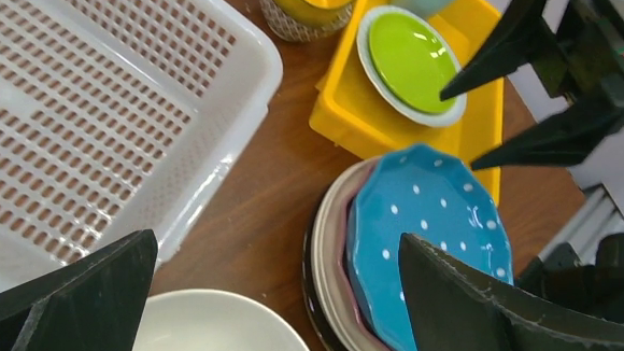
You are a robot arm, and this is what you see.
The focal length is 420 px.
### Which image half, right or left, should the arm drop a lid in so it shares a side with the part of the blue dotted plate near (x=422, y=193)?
right

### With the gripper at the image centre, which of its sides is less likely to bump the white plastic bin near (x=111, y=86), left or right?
right

